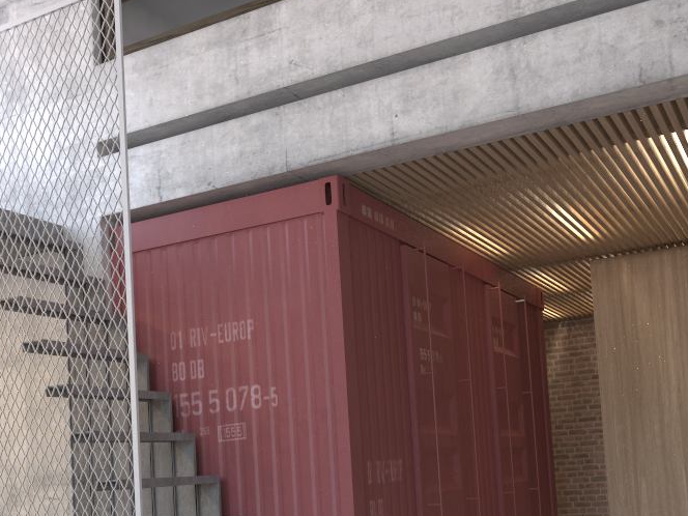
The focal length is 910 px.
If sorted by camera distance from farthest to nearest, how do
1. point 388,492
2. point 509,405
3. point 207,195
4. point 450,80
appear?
point 509,405
point 207,195
point 388,492
point 450,80

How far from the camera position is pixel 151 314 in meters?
6.52

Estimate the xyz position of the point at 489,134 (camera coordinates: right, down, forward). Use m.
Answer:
(0.87, -0.72, 5.63)

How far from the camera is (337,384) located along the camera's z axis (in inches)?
224

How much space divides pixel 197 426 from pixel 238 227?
139cm

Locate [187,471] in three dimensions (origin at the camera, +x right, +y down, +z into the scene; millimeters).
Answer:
(-1066, 1439, 6005)

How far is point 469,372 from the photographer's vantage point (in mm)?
7299

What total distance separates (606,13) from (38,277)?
13.0 ft

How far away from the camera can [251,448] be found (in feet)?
19.5

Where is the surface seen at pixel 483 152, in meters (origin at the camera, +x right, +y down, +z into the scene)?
(0.88, -0.65, 5.99)

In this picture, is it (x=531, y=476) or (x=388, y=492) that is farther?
(x=531, y=476)

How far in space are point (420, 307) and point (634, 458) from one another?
2.96 meters

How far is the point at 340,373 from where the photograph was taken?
5.70 metres

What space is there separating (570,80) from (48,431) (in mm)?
4345

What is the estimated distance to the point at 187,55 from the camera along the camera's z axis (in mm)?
6593

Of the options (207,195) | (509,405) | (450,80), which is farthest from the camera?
(509,405)

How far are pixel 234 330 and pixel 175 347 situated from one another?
1.65ft

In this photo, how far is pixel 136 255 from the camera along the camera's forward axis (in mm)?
6667

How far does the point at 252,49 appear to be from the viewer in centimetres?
633

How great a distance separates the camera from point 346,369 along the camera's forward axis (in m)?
5.70

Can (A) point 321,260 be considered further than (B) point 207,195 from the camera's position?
No

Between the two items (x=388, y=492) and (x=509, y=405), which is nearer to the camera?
(x=388, y=492)

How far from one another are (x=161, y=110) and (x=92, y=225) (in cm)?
97
